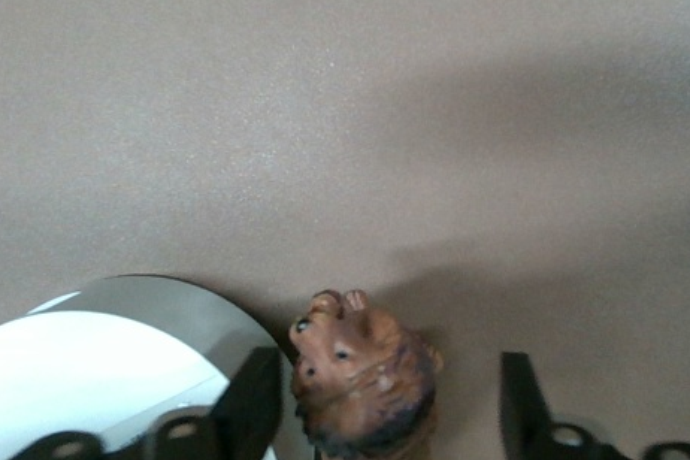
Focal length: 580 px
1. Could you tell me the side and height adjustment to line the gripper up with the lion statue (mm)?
4 millimetres to the left, then 21 millimetres up
